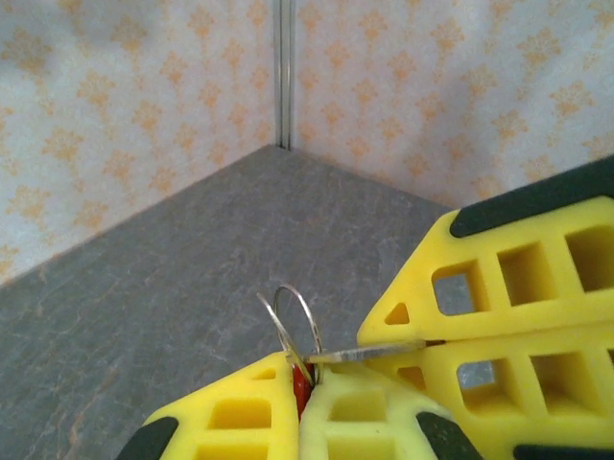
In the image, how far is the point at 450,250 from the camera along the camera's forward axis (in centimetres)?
7.6

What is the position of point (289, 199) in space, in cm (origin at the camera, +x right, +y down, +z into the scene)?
(-2.5, -6.0, 73.1)

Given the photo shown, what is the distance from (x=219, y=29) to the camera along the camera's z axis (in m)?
0.687

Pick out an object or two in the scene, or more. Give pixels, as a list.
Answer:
- wire keyring [295, 321]

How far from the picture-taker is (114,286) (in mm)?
541

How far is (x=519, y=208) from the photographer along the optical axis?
0.069 meters

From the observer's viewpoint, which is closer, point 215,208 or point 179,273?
point 179,273

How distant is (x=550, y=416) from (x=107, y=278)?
0.591 m

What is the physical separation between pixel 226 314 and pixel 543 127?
1.928 feet

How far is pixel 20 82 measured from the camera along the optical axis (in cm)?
47.6

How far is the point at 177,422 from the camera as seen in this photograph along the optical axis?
61 mm

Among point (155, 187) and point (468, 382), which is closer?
point (468, 382)

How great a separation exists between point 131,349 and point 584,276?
0.489 metres

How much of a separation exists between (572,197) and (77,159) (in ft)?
2.113

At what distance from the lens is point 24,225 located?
54.0 centimetres

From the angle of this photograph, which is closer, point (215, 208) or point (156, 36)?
point (156, 36)

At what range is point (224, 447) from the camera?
59mm

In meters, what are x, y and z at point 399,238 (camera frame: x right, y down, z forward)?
(0.166, 0.012, 0.646)
